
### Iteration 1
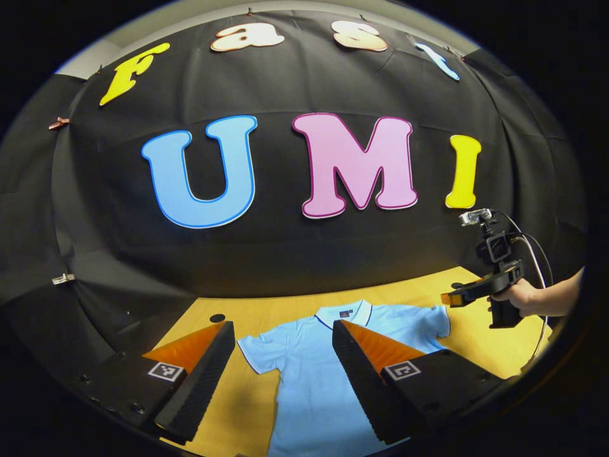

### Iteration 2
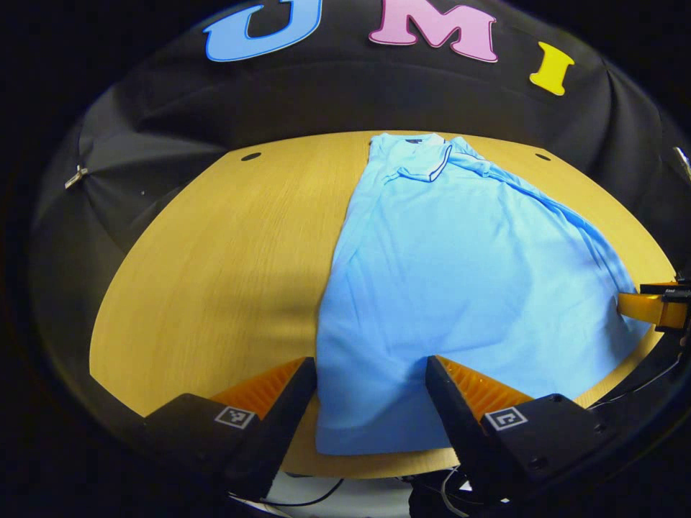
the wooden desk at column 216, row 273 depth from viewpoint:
9 in
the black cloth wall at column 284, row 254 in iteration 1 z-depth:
23 in
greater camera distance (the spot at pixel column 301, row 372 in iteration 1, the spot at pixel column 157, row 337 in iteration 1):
the spot at pixel column 157, row 337 in iteration 1
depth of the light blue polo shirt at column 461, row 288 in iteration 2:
7 in
